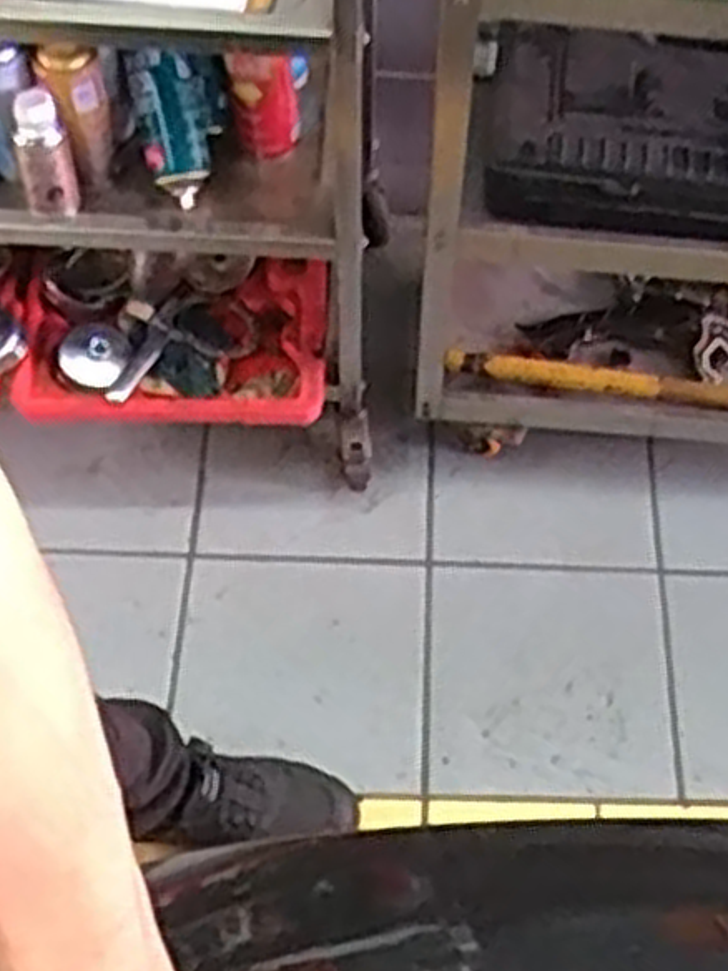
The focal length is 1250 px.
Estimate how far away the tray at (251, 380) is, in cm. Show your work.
Endpoints: (11, 376), (327, 376)
True size ~ 38.6 cm
Apparent size = 327 - 11 = 316 px
Depth = focal length * true size / apparent size = 1250 * 38.6 / 316 = 152.7 cm
